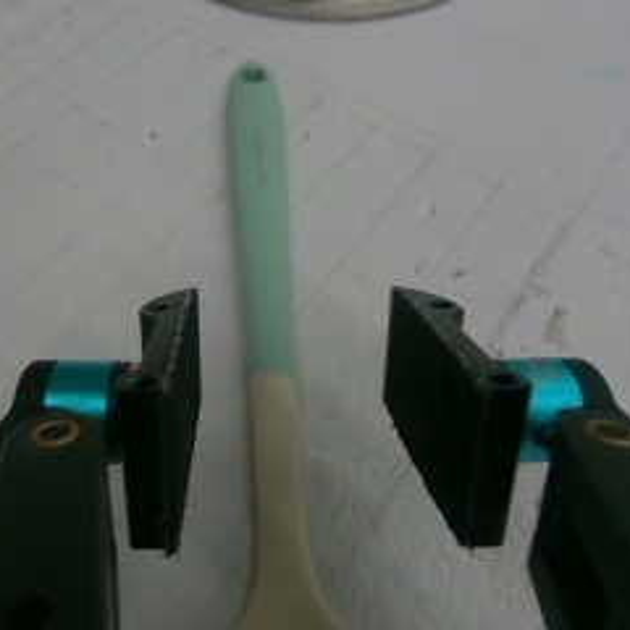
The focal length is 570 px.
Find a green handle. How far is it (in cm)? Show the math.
Position in the image: (258, 137)
Opposite edges: (238, 221), (288, 219)
Size in pixels = √((288 - 238)² + (221 - 219)²) = 50 px
True size ≈ 1.3 cm
Distance from the camera = focal length · true size / size in pixels = 570 · 1.3 / 50 = 14.8 cm
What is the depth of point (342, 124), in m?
0.165
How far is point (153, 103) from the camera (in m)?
0.172
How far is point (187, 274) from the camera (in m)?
0.141
